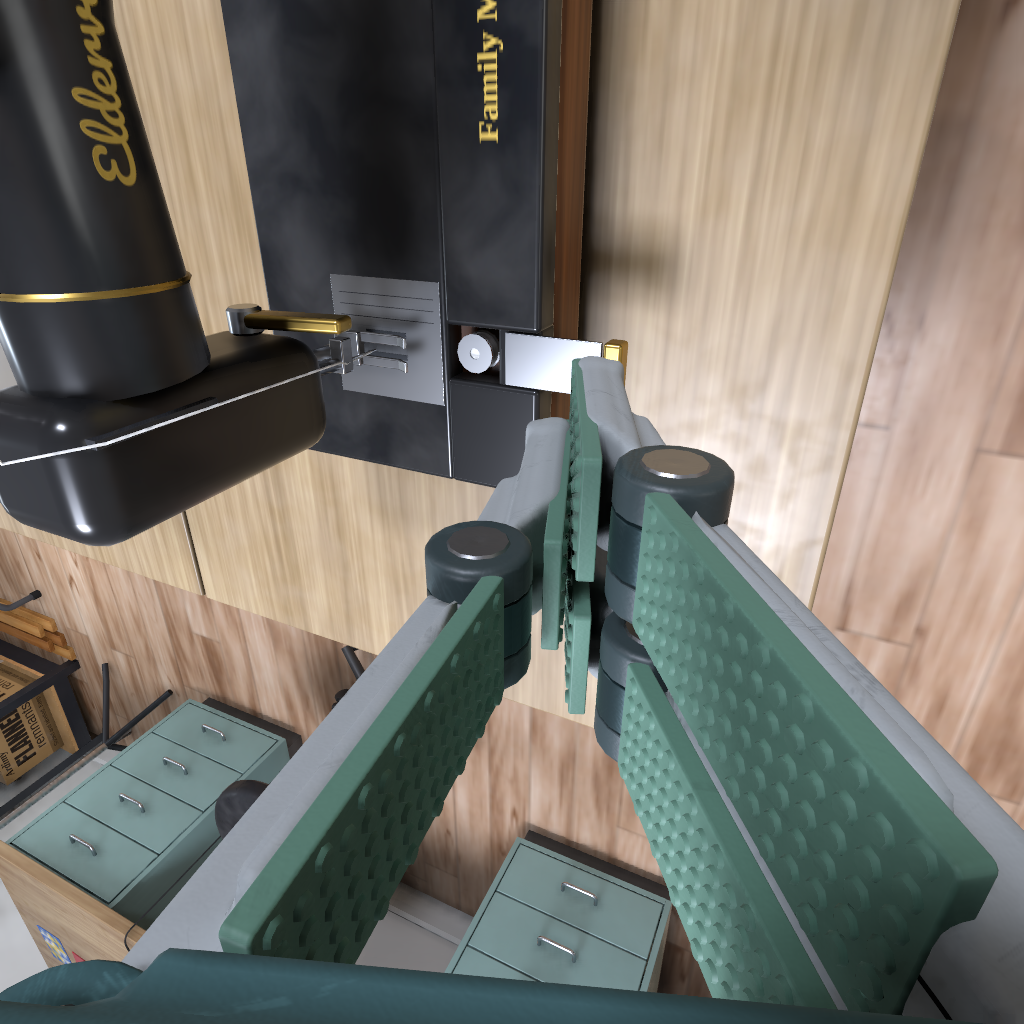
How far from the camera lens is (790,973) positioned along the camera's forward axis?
2.99 inches

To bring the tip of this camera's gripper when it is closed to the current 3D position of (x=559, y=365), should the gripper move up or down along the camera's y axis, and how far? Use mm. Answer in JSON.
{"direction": "up", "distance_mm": 68}

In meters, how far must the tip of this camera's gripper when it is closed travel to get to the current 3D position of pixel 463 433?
0.211

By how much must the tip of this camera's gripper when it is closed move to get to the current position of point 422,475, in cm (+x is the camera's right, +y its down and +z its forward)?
(-8.0, -2.2, 31.9)

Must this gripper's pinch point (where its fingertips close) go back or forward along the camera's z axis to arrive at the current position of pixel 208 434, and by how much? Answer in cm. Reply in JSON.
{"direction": "forward", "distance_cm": 6.7}

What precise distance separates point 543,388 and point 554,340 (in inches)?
0.99

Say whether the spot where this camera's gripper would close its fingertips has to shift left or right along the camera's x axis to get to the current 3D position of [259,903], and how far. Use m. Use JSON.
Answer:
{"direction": "left", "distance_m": 0.039}

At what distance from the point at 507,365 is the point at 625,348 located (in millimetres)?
61

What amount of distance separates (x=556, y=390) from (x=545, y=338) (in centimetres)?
2.6

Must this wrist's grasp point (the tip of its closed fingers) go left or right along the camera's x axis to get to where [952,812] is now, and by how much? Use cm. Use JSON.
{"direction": "right", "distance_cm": 2.0}

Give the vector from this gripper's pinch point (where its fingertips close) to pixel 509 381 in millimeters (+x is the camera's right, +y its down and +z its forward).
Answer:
(-16, -63, 177)

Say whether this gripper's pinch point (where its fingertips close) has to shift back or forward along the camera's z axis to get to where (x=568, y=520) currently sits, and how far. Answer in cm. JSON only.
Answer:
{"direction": "back", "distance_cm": 3.7}

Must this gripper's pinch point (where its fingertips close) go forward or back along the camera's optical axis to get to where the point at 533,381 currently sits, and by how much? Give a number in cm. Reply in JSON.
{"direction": "forward", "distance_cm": 17.1}

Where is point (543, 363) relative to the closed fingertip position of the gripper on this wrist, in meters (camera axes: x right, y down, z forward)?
(0.001, -0.069, 0.164)

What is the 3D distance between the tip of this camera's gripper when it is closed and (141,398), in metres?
0.146

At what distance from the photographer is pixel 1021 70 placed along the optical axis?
2.922ft

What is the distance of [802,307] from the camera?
1.122ft

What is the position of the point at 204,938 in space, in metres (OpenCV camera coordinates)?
(-0.031, 0.043, 0.068)

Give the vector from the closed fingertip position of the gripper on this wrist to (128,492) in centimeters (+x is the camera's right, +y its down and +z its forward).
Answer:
(-13.7, -0.2, 4.3)

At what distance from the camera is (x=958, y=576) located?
3.890ft
